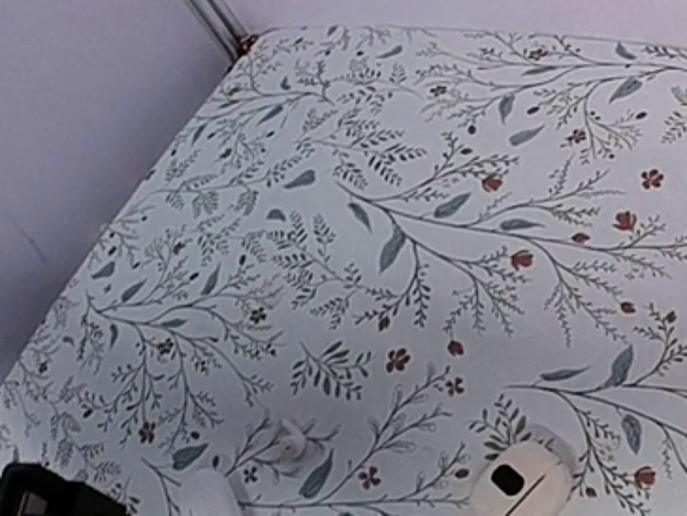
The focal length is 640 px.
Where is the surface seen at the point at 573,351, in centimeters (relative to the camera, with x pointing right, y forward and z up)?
(13.6, 36.1, -5.4)

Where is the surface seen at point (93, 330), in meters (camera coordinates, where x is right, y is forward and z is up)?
(-0.236, 0.571, -0.066)

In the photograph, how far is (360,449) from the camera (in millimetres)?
385

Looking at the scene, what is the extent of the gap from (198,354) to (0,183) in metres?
0.328

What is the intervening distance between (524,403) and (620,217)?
142 millimetres

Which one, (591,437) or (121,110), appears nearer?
(591,437)

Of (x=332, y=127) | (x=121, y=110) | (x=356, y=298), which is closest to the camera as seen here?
(x=356, y=298)

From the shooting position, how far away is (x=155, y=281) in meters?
0.570

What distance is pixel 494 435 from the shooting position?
35.3 centimetres

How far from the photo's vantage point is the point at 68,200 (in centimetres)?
69.0

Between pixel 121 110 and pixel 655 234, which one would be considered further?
pixel 121 110

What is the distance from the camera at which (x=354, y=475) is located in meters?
0.377

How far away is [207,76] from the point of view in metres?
0.797

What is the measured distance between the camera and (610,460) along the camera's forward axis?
314mm

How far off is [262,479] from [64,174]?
45.3 cm

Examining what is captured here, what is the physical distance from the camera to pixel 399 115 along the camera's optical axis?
1.805ft

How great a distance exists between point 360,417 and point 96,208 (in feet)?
1.549

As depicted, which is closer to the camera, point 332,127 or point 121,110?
point 332,127

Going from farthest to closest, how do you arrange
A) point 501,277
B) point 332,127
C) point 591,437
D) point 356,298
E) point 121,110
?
point 121,110 > point 332,127 > point 356,298 > point 501,277 > point 591,437

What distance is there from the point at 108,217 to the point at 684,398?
25.46 inches

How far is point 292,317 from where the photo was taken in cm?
47.3

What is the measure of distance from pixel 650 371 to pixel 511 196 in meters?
0.167

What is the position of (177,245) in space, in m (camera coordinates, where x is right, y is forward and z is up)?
(-0.154, 0.584, 0.012)
